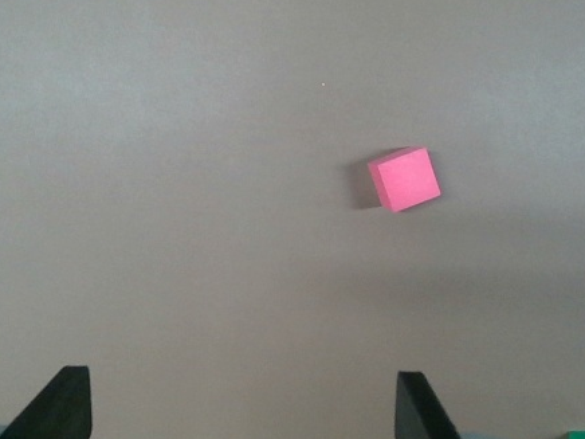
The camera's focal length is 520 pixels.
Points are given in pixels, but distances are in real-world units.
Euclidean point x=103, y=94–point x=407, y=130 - 38.0cm
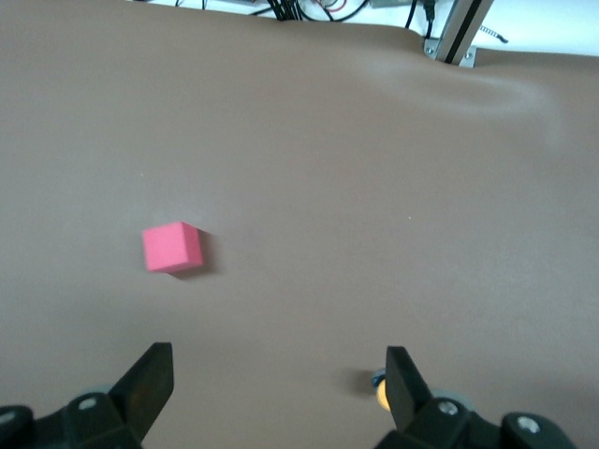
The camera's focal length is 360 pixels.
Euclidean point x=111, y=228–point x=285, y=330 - 32.4cm
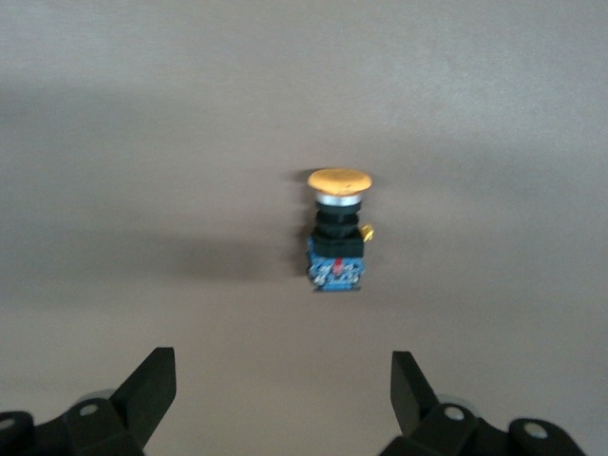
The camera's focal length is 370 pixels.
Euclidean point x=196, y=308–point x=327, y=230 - 11.7cm
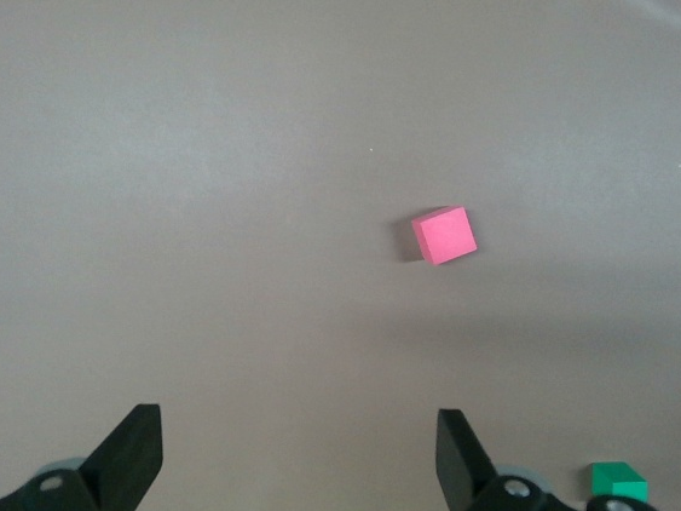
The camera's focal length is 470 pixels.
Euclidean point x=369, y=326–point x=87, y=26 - 56.0cm
